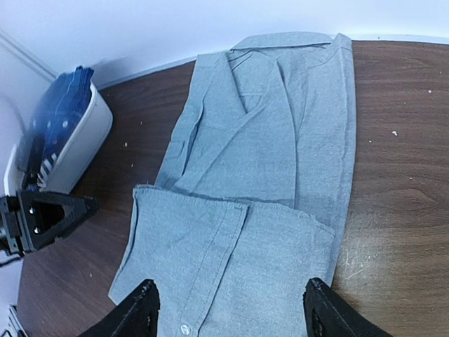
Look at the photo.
Give the depth of the chest at (231, 260) relative to the camera. -> Approximately 0.230m.
Are the gripper fingertips closer than 0.3m to the white plastic basket at (84, 140)? -> no
